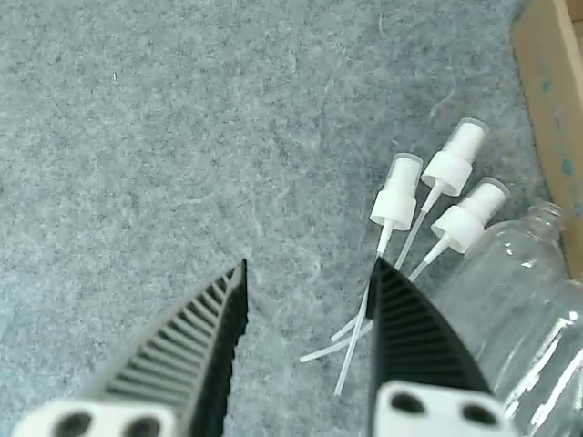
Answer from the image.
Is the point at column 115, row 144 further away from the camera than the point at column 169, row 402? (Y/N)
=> Y
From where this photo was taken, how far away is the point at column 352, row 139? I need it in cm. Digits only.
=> 24.5
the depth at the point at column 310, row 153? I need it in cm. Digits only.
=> 24.8
